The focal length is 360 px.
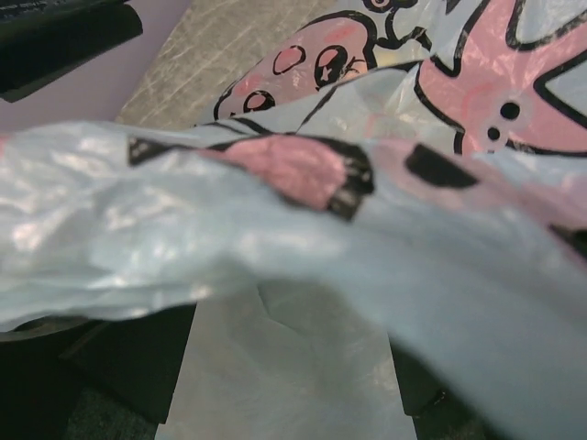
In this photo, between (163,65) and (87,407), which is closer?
(87,407)

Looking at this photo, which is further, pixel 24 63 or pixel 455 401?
pixel 24 63

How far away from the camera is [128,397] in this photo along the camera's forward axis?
0.289 feet

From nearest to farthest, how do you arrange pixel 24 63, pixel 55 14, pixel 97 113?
pixel 55 14, pixel 24 63, pixel 97 113

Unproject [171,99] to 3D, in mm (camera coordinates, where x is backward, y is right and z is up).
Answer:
(-403, -144, 134)

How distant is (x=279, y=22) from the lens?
0.320 meters

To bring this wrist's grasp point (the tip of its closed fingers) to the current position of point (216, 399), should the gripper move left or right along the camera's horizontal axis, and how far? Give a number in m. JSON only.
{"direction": "left", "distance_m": 0.053}

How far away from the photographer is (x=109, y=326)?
80 millimetres

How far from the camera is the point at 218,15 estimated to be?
383mm

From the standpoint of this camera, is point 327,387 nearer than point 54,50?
No

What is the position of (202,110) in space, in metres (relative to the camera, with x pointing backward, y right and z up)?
(-0.361, -0.099, 0.108)

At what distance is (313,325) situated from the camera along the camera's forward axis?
0.230m

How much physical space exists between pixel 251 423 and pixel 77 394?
0.193 m

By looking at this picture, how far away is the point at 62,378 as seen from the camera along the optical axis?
0.210 feet

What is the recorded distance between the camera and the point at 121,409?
8.5cm

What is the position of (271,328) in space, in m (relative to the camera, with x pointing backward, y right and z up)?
(-0.246, -0.020, -0.075)

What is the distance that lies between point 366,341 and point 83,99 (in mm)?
462

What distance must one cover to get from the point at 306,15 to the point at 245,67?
7.3cm

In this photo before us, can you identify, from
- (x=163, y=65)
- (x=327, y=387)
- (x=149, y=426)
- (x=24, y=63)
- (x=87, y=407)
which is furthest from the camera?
(x=163, y=65)

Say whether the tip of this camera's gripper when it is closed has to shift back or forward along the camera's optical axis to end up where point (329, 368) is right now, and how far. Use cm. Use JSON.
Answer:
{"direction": "forward", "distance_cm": 6.9}

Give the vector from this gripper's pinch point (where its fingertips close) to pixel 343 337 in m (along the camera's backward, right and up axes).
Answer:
(-0.068, 0.031, -0.054)

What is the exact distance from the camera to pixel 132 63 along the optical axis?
17.90 inches

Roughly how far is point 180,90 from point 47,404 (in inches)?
15.19

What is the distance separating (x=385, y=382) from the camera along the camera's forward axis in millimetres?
198

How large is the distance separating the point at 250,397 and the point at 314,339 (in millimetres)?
61

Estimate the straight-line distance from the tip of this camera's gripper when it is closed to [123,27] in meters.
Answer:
0.152

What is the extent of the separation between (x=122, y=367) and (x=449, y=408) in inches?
2.95
